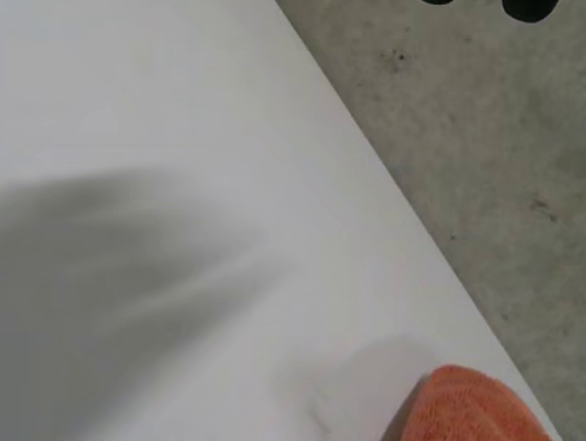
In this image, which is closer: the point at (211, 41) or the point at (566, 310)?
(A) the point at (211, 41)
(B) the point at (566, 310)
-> A
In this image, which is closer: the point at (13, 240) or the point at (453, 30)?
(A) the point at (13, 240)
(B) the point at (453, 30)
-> A
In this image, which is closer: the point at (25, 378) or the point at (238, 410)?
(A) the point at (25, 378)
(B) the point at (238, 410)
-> A
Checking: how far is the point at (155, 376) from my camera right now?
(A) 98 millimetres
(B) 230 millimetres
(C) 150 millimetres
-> B
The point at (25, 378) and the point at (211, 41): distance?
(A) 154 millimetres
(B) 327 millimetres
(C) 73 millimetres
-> B
